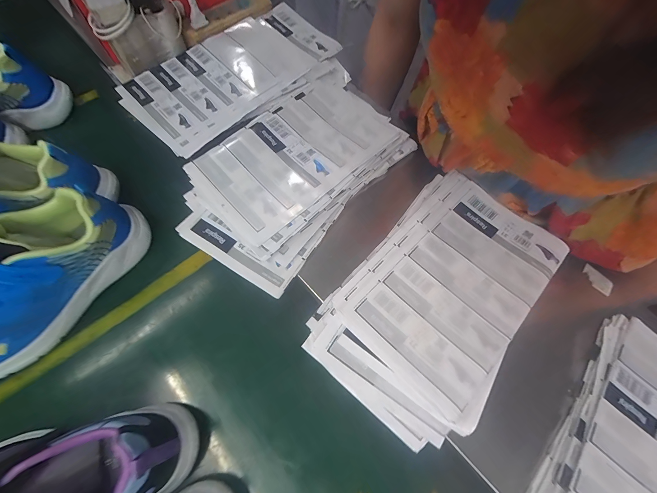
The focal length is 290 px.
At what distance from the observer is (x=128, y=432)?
8.70 inches

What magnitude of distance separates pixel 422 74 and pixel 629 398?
40.5 cm

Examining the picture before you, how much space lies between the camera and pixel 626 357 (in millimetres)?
290

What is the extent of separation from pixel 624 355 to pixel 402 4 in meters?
0.468

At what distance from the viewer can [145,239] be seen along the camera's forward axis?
354mm

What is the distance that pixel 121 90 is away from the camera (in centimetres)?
40.5

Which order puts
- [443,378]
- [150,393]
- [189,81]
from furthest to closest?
[189,81] > [150,393] > [443,378]

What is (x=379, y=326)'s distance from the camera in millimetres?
290

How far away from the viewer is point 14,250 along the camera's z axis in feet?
0.835

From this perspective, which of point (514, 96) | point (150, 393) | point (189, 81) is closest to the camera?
point (514, 96)

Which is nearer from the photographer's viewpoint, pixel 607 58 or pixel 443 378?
pixel 607 58

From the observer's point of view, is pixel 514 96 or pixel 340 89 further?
pixel 340 89

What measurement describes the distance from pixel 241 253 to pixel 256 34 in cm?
37.4

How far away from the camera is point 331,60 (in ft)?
1.517

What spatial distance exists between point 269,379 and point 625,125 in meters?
0.337

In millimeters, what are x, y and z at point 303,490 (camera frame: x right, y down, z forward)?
(-23, 225, 270)

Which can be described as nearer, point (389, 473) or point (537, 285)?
point (389, 473)

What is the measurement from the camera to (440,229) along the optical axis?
340 mm

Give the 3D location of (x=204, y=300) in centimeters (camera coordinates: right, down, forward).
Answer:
(-14.0, 6.2, 33.2)

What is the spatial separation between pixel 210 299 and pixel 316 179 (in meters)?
0.187

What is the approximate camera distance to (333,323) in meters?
0.298

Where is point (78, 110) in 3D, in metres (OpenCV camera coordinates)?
(-0.377, -0.204, 0.442)

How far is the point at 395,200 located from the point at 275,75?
0.257 meters
